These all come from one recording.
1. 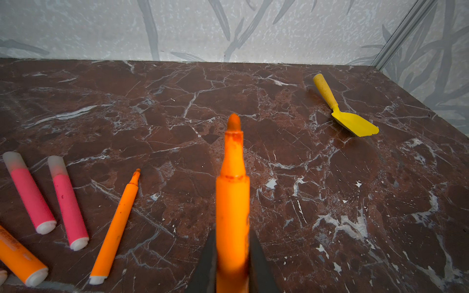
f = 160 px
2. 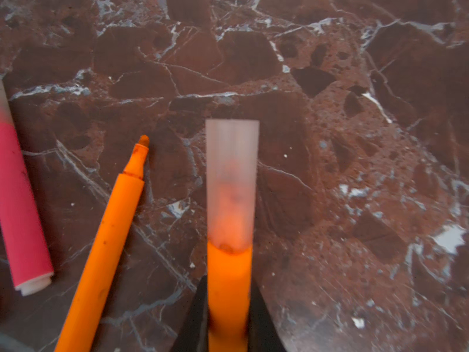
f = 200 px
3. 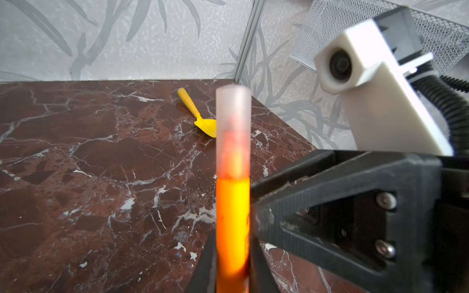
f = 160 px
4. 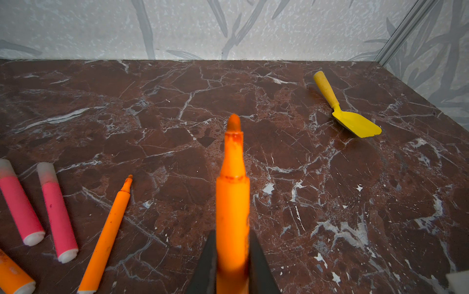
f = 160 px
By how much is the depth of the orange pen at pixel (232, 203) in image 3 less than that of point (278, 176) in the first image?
20.6 centimeters
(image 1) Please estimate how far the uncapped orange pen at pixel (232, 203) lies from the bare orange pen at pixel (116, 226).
around 19.1 centimeters
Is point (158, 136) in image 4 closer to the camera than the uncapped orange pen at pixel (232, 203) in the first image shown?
no
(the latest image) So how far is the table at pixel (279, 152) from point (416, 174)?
around 26.0 centimeters
